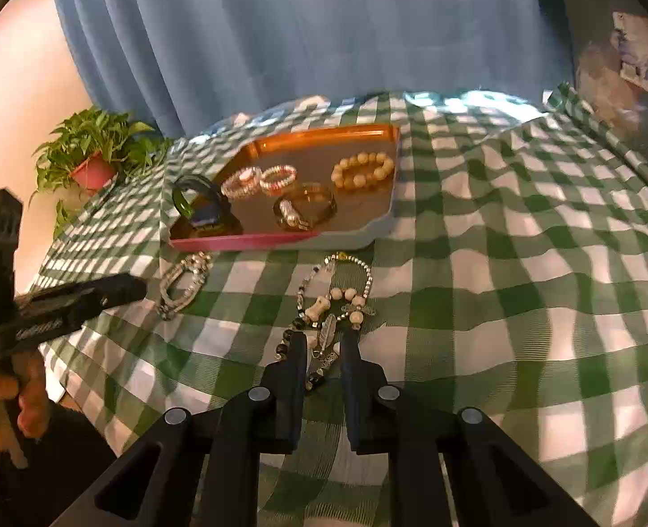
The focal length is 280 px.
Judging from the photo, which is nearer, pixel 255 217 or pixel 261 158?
pixel 255 217

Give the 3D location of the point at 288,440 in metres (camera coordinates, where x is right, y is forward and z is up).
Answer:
(-0.009, 0.062, -0.047)

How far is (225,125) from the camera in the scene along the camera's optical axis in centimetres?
65.7

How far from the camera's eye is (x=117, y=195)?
56.6 cm

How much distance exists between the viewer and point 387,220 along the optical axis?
0.206 meters

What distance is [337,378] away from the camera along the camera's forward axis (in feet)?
0.470

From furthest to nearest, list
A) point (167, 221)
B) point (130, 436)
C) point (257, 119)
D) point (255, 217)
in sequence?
1. point (257, 119)
2. point (167, 221)
3. point (255, 217)
4. point (130, 436)

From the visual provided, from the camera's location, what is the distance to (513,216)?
0.191 meters

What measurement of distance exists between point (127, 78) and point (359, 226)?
2.775 feet

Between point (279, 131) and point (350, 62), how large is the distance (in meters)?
0.197

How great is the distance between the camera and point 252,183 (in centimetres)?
33.7

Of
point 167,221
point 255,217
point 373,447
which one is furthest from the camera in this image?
point 167,221

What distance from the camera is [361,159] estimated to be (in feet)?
0.988

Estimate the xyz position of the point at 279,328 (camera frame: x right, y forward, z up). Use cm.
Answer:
(-2.9, 17.8, -4.3)

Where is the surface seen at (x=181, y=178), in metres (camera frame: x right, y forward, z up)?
(-0.154, 0.258, 0.092)

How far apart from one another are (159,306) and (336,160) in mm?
266

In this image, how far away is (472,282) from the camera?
0.514ft

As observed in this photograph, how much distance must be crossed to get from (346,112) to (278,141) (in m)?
0.140

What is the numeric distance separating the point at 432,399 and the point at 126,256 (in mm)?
392

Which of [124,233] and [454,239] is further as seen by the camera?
[124,233]

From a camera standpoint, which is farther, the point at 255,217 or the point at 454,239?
the point at 255,217

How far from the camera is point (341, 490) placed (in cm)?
9.7

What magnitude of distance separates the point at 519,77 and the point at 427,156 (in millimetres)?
311
